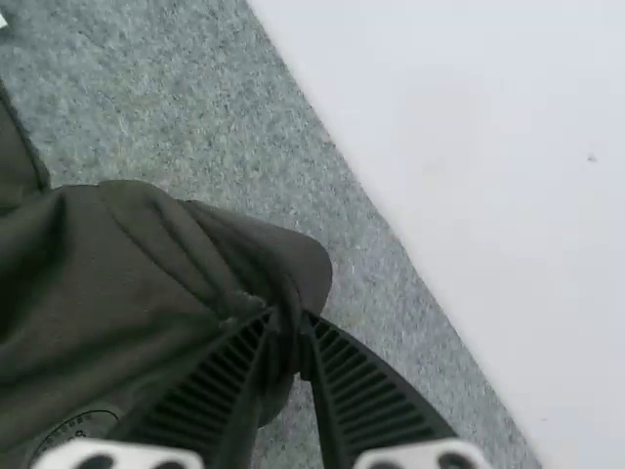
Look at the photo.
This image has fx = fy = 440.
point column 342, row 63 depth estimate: 0.245 metres
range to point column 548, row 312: 0.283 metres
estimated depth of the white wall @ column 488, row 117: 0.231 metres
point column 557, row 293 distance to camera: 0.273 metres
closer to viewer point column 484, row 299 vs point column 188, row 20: point column 188, row 20
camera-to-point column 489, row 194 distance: 0.255 metres
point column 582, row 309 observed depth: 0.271 metres
